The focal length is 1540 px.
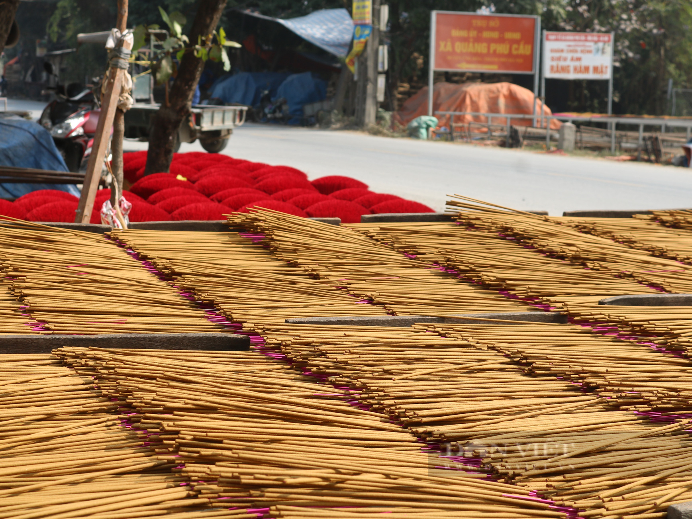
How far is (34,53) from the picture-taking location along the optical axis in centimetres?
6142

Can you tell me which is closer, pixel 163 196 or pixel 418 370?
pixel 418 370

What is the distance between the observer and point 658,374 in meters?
3.10

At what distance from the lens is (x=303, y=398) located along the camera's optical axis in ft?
9.19

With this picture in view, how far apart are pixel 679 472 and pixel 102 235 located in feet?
10.3

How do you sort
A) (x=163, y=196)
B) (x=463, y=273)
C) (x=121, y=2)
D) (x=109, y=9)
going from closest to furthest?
(x=463, y=273), (x=121, y=2), (x=163, y=196), (x=109, y=9)

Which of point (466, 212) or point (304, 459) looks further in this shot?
point (466, 212)

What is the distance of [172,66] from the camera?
32.2 ft

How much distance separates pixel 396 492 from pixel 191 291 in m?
2.04

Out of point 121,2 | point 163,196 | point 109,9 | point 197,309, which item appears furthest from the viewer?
point 109,9

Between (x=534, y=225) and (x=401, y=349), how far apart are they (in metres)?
2.55

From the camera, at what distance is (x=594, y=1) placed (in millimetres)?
39336

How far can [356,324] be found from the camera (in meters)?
3.70

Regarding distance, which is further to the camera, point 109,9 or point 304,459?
point 109,9

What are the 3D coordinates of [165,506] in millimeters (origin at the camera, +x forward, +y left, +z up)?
(2129, 251, -343)

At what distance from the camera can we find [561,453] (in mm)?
2519

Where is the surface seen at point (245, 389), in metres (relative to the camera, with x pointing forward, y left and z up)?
(2.75, 0.18, -0.23)

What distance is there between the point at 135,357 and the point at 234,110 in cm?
1739

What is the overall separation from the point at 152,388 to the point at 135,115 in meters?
17.6

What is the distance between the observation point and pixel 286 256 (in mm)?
4823

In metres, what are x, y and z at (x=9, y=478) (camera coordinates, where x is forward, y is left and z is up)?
(2.26, 0.50, -0.32)

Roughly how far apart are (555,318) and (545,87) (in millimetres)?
38259

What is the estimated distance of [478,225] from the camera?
19.2ft
